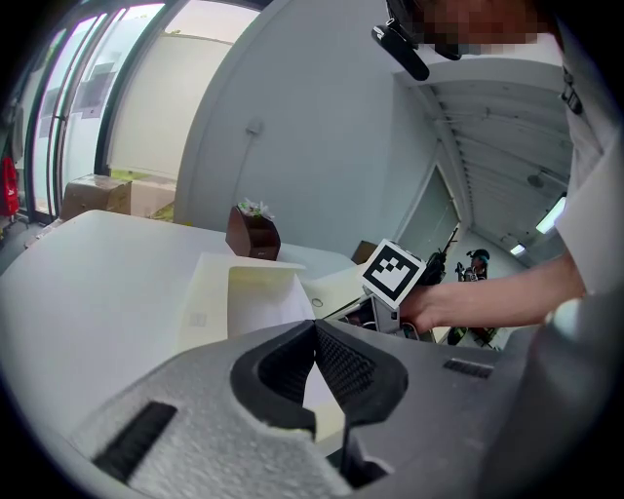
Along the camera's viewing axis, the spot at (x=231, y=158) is 763 mm out.
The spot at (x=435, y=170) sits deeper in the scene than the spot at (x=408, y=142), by 527 mm.
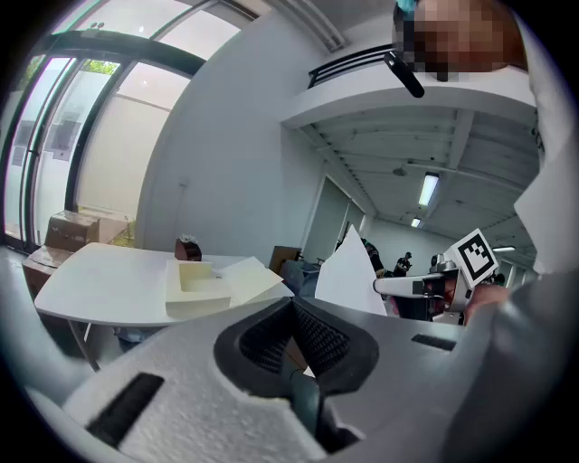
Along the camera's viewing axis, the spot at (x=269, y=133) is 1496 mm out.
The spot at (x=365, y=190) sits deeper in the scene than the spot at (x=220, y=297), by 2987 mm.
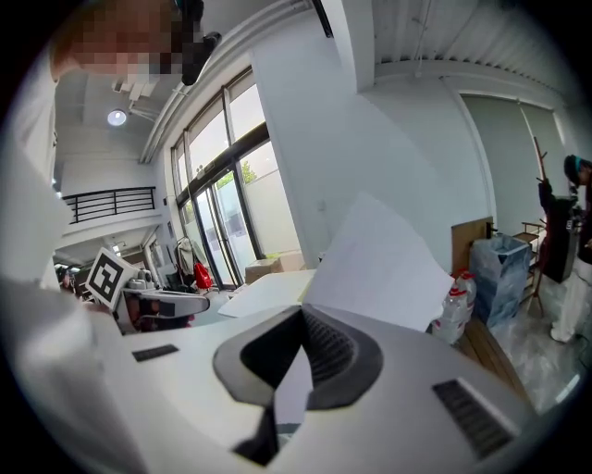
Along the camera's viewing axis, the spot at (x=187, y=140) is 2845 mm out.
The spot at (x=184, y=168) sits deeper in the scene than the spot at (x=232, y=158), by 887 mm.
